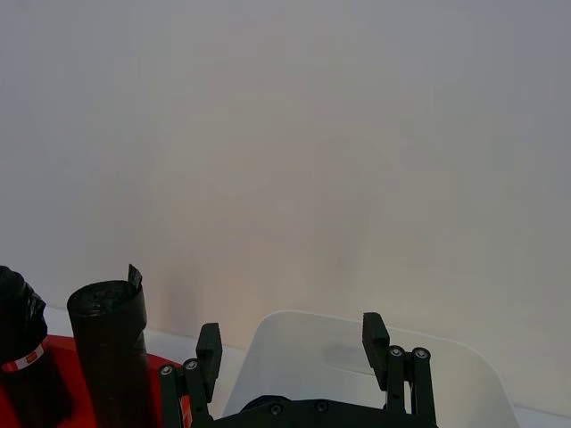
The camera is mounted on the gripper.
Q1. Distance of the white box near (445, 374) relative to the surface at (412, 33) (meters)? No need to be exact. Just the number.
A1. 0.28

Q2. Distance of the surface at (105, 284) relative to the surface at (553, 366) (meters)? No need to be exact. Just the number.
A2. 0.42

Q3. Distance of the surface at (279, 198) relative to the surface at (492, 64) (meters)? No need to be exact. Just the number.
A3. 0.19

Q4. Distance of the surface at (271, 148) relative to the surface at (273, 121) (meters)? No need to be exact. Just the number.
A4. 0.02

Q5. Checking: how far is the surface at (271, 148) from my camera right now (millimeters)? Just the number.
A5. 302

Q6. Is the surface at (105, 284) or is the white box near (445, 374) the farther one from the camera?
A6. white box near (445, 374)

